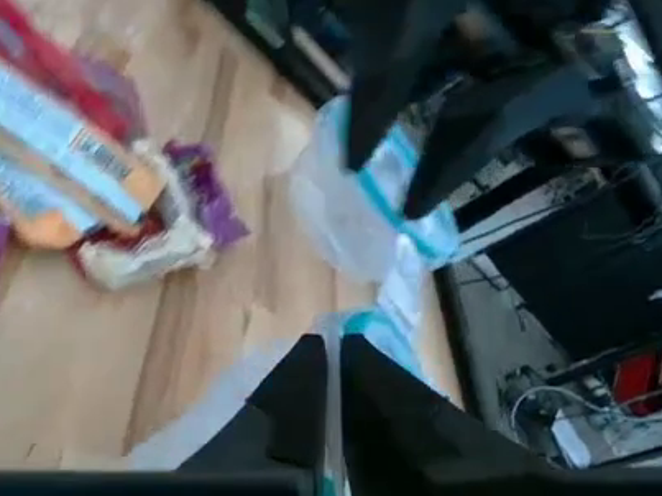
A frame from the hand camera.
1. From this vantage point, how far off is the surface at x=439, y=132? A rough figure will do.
8 in
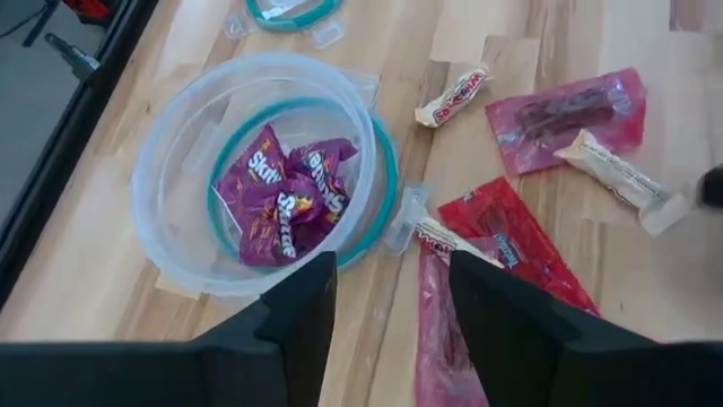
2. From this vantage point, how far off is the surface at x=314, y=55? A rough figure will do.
14 in
